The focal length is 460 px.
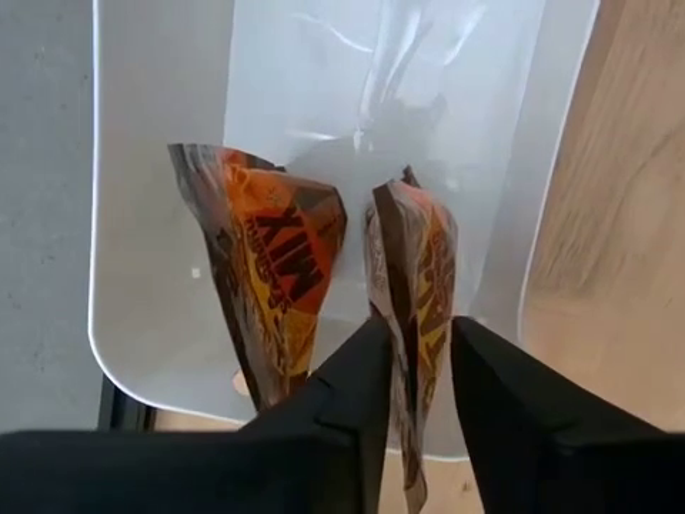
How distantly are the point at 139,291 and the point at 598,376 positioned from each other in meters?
0.200

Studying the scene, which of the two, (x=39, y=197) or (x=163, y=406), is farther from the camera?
(x=39, y=197)

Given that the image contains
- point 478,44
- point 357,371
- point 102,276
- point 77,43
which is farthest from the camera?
point 77,43

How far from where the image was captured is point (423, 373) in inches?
3.71

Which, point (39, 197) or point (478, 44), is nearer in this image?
point (478, 44)

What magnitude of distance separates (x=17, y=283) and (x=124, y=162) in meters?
0.141

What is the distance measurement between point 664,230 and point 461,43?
4.64 inches

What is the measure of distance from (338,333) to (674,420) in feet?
0.550

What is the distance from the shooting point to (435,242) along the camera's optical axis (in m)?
0.110

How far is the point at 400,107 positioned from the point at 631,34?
0.095m

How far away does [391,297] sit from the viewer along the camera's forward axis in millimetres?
97

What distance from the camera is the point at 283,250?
5.34 inches

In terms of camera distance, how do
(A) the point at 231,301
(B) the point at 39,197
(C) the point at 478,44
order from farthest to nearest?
1. (B) the point at 39,197
2. (C) the point at 478,44
3. (A) the point at 231,301

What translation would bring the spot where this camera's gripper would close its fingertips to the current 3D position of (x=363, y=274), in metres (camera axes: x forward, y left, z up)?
(0.098, 0.009, 0.012)

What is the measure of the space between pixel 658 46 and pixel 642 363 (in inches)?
5.43

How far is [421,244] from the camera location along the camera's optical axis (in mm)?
101

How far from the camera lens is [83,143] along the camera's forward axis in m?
0.215

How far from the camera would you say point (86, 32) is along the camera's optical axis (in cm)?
20.3

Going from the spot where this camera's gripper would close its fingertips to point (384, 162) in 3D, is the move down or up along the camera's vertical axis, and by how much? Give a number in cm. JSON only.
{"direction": "up", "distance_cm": 6.1}

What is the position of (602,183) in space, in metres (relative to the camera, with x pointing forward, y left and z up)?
(0.188, -0.111, 0.031)

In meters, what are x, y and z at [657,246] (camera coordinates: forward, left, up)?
(0.191, -0.138, 0.005)

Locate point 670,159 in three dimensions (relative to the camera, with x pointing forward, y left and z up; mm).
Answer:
(182, -137, 41)

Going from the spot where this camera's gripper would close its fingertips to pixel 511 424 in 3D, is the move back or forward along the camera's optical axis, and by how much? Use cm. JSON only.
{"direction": "back", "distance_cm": 3.9}

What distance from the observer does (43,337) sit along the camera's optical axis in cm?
24.6

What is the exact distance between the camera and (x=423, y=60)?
18.5 centimetres

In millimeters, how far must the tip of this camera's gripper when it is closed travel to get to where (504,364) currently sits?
33

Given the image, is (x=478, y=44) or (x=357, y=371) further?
(x=478, y=44)
